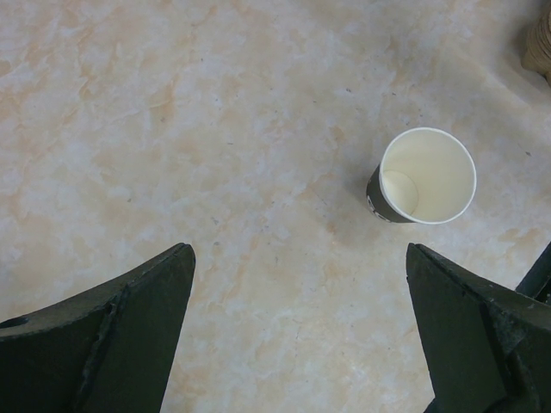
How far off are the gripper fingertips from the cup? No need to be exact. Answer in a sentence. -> The gap is 287 millimetres.
